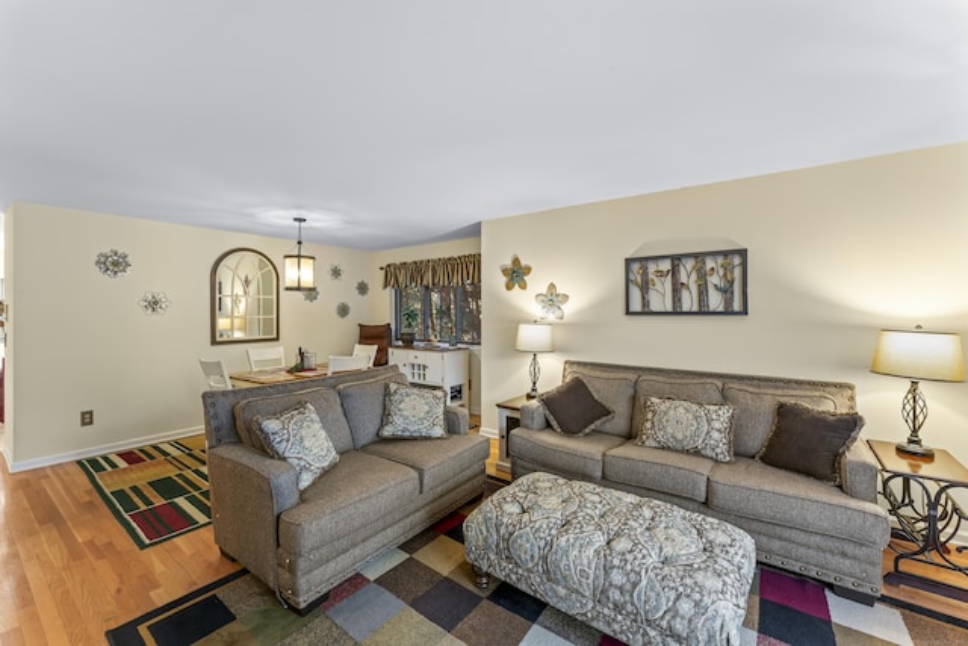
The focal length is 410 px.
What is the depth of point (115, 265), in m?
4.043
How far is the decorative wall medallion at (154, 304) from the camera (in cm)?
431.6
